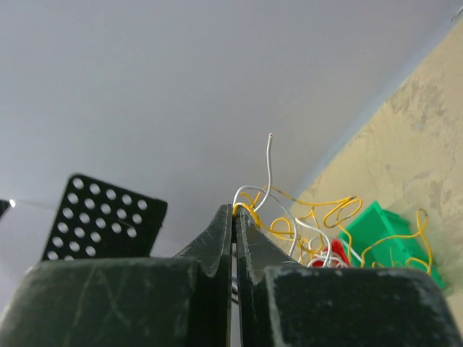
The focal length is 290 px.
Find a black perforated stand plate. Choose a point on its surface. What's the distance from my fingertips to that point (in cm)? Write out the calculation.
Where the fingertips would meet: pixel (234, 212), depth ≈ 14.9 cm
Black perforated stand plate: pixel (103, 220), depth ≈ 77.0 cm
Forward = object depth - fingertip depth = 77.0 - 14.9 = 62.1 cm
Right of the fingertips ≈ -36.2 cm
Down from the fingertips ≈ 9.9 cm
Total distance = √(forward² + right² + down²) = √(62.1² + (-36.2)² + 9.9²) = 72.6 cm
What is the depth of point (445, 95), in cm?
59.7
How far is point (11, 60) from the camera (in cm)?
72.9
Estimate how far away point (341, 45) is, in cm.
69.9
